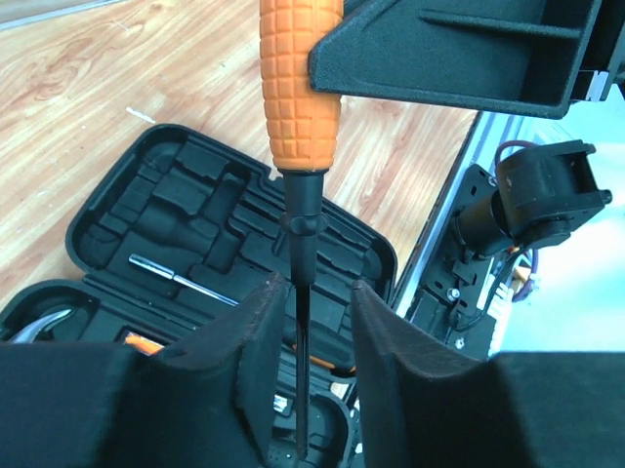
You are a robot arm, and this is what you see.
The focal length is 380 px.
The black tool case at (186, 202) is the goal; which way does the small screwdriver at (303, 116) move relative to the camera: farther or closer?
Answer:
farther
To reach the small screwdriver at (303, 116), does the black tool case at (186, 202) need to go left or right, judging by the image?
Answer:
right
